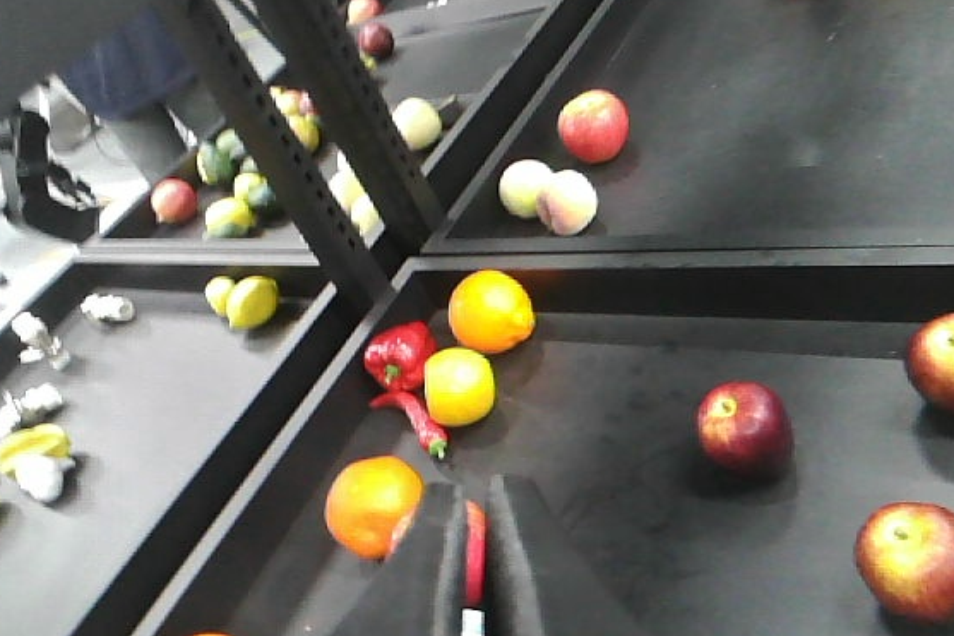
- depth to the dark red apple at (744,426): 26.7 in
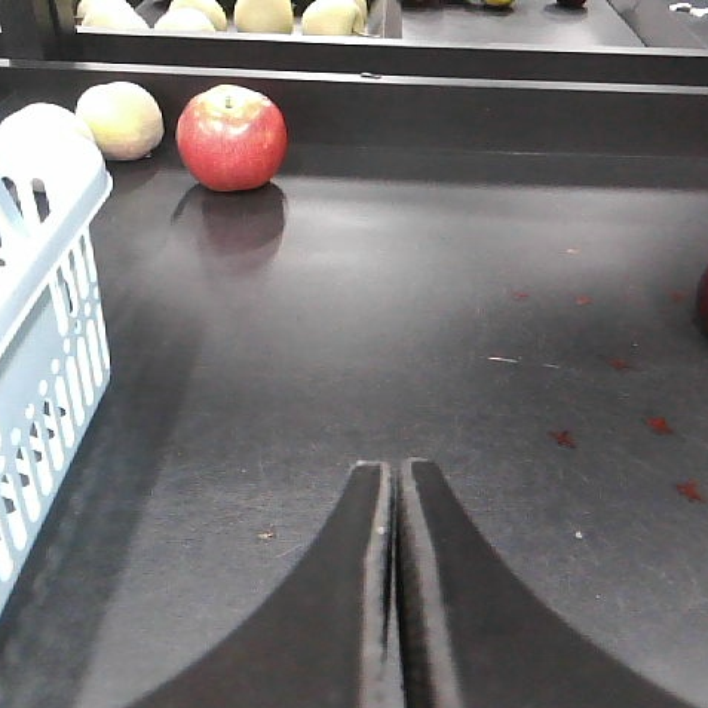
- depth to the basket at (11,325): 11.3 in
